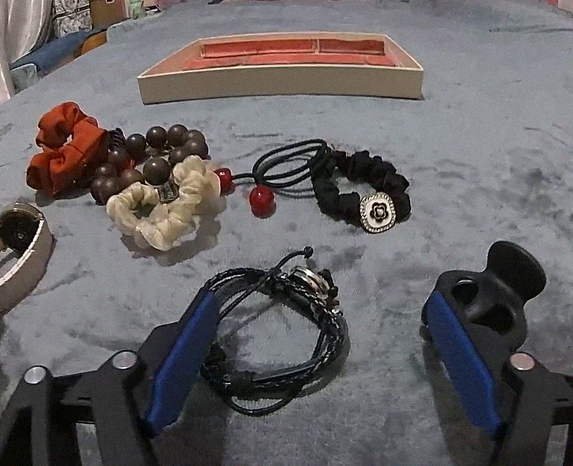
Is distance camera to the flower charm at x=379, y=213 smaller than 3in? no
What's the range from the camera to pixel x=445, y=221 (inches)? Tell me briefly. Looks like 7.8in.
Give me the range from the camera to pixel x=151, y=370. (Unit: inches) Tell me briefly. 3.0in, roughly.
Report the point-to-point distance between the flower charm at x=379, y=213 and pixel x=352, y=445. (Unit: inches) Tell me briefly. It comes to 5.1in.
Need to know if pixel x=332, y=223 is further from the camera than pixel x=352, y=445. yes
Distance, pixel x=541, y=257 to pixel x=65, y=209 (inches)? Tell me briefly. The distance is about 13.4in.
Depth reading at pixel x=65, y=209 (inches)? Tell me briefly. 8.9in or so.
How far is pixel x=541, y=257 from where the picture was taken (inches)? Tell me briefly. Looks like 6.6in.
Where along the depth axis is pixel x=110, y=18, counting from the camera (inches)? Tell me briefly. Depth: 67.7in.
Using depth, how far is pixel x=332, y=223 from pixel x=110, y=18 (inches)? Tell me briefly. The distance is about 95.3in.
